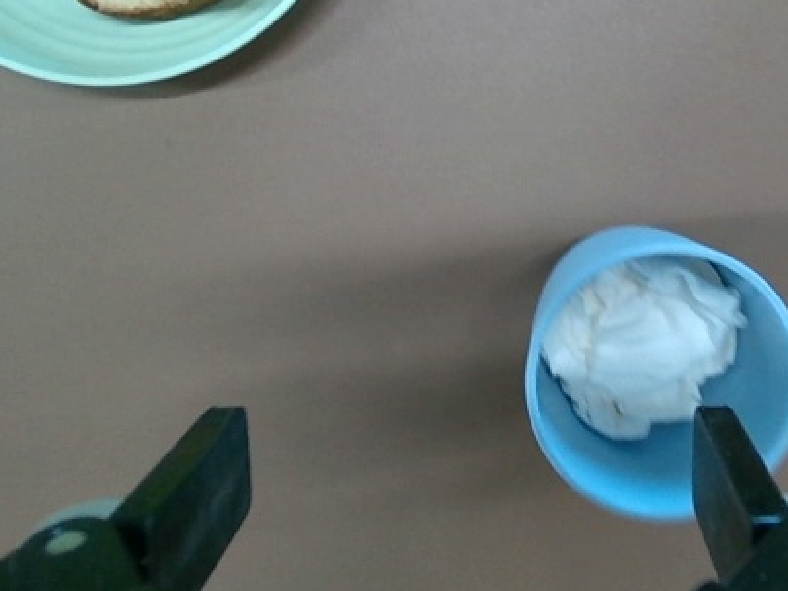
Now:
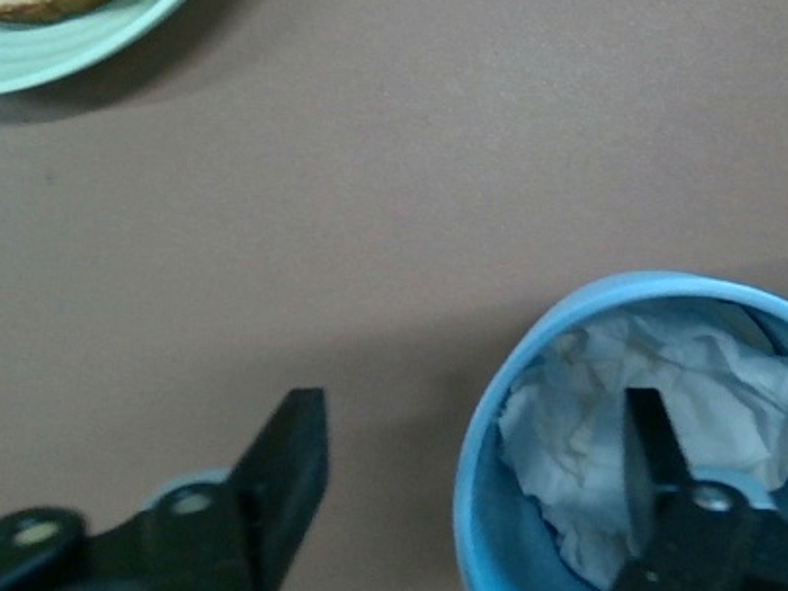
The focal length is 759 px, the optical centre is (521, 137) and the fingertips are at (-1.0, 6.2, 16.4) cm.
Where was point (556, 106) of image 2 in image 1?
[567, 96]
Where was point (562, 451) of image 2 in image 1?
[577, 348]
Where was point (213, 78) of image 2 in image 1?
[299, 67]
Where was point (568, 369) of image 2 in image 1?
[582, 295]
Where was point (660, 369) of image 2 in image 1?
[645, 294]
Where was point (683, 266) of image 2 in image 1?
[660, 220]
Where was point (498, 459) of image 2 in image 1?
[541, 355]
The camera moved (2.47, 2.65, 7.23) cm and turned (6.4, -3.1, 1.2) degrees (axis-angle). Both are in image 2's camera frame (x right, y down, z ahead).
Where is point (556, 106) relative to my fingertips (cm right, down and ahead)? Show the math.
Same point in image 1: (567, 96)
Lens distortion: small
Corrected for the turn = (567, 96) rotated by (-6.4, 3.1, -1.2) degrees = (608, 179)
Shift in y = 179 - 106 = 73 px
Pixels from centre = 179 - 137 = 42 px
Depth = (focal length · move down - pixels from centre · move ahead) / shift = (759 · 2.65 - 42 · 7.23) / 73 = (2011.35 - 303.66) / 73 = 1707.69 / 73 = 23.4 cm
Right of the camera = (x - centre x) · depth / focal length = (556 - 521) · 23.4 / 759 = 1.1 cm
Down from the camera = (y - centre y) · depth / focal length = (106 - 137) · 23.4 / 759 = -1.0 cm
From the fingertips = (right, down, depth) - fingertips = (1.1, -1.0, 23.4) - (-1.0, 6.2, 16.4) = (2.1, -7.2, 7.0) cm
Is that point where the fingertips would close? no
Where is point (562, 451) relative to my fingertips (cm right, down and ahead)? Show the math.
Same point in image 1: (577, 348)
Lens distortion: small
Corrected for the turn = (577, 348) rotated by (-6.4, 3.1, -1.2) degrees = (627, 442)
Shift in x = 627 - 562 = 65 px
Pixels from centre = 627 - 521 = 106 px
Depth = (focal length · move right - pixels from centre · move ahead) / shift = (759 · 2.47 - 106 · 7.23) / 65 = (1874.73 - 766.38) / 65 = 1108.35 / 65 = 17.1 cm
Right of the camera = (x - centre x) · depth / focal length = (562 - 521) · 17.1 / 759 = 0.9 cm
Down from the camera = (y - centre y) · depth / focal length = (451 - 137) · 17.1 / 759 = 7.1 cm
From the fingertips = (right, down, depth) - fingertips = (0.9, 7.1, 17.1) - (-1.0, 6.2, 16.4) = (1.9, 0.9, 0.7) cm
Is that point where the fingertips would close? yes
